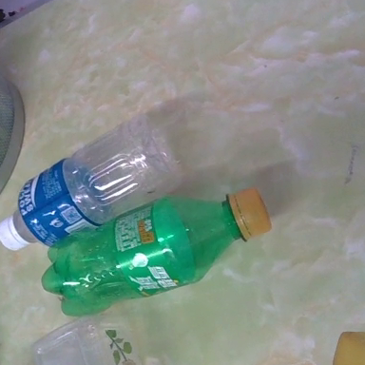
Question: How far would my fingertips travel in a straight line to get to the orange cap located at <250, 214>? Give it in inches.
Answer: around 5.8 in

